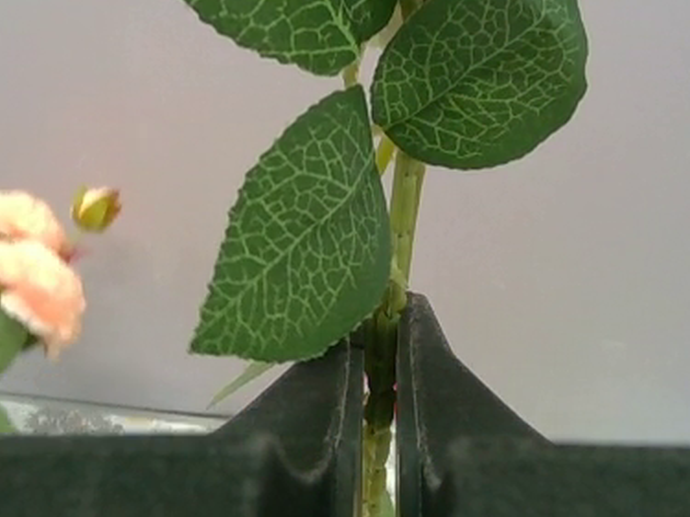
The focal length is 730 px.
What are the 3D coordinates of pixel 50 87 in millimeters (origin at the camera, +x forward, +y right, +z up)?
(504, -203, 118)

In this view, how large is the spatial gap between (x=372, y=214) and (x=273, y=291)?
1.9 cm

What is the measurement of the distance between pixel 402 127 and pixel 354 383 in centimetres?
4.0

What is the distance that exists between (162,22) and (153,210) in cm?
14.4

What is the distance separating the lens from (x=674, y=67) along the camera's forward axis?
44.4 centimetres

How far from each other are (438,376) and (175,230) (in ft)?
1.580

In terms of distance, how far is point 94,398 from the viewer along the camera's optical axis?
0.657 meters

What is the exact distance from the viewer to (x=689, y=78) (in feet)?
1.464

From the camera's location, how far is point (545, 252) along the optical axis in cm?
53.1

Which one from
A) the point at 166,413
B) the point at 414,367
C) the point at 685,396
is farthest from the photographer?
the point at 166,413

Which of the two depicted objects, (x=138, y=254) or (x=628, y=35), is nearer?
(x=628, y=35)

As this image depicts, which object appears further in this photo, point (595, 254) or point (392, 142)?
point (595, 254)

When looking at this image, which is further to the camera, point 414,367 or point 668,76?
point 668,76

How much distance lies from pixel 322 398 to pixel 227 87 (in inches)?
16.78

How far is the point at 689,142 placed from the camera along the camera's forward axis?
469mm

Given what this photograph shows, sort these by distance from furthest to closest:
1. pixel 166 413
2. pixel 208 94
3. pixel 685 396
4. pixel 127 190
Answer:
pixel 166 413
pixel 685 396
pixel 127 190
pixel 208 94

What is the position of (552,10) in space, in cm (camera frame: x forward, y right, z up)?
(10.5, 3.1, 3.7)

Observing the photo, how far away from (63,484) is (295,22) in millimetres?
66

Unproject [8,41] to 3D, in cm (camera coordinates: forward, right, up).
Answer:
(48.9, -22.5, 14.6)

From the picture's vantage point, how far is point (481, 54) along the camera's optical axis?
0.107 metres

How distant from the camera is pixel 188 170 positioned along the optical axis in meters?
0.527

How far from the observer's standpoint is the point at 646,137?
47.2cm

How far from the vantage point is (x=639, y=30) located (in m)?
0.434
